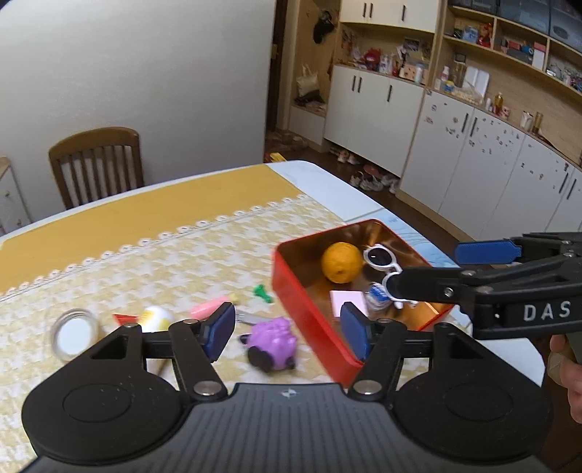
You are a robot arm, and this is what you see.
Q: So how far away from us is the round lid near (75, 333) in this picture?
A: Somewhere near 23.8 centimetres.
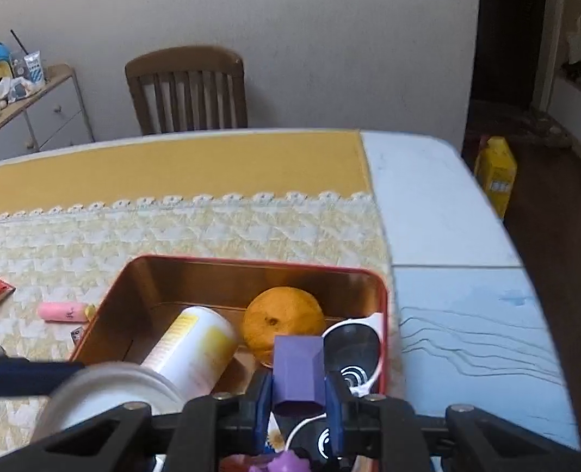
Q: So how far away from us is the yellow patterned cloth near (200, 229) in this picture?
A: Somewhere near 40.4 centimetres.
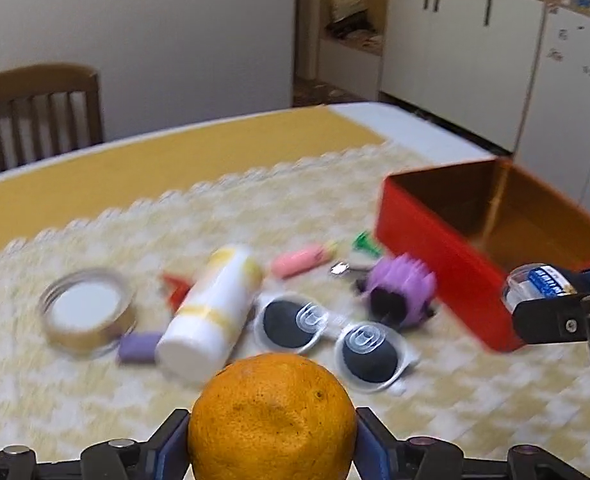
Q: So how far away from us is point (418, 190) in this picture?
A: Somewhere near 46.6 centimetres.
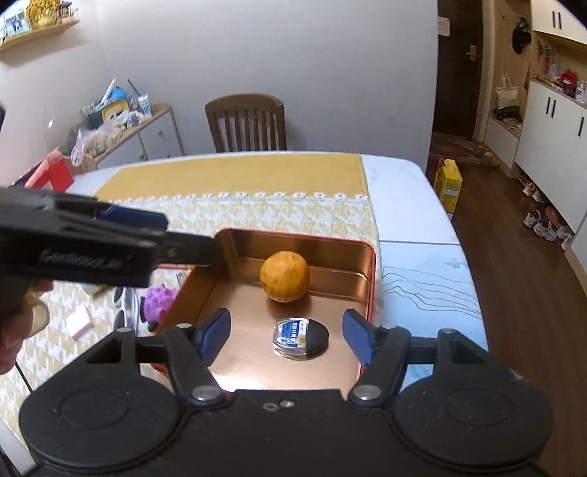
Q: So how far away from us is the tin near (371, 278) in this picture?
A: Somewhere near 25.5 centimetres.
